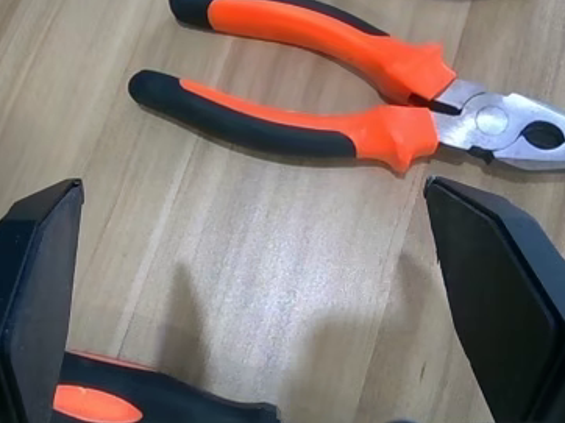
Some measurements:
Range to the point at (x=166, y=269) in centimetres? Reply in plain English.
Estimated at 22.0 cm.
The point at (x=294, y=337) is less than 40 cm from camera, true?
yes
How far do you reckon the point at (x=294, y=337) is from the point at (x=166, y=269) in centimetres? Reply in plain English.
It's about 5.1 cm.
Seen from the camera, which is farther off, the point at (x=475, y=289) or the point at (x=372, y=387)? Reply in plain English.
It would be the point at (x=372, y=387).
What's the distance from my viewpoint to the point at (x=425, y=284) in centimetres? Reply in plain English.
Roughly 21.3 cm from the viewpoint.
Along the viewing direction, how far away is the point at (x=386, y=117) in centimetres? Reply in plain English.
21.0 cm.
